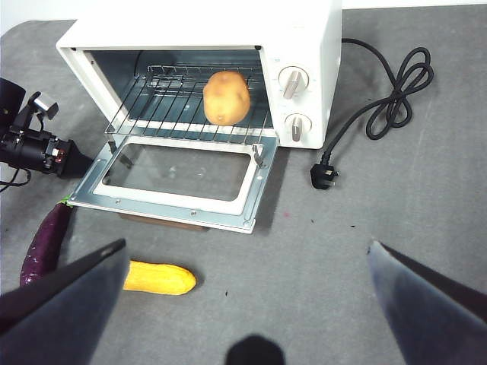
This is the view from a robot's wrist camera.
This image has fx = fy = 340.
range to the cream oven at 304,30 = 38cm
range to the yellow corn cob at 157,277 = 42cm
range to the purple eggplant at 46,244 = 49cm
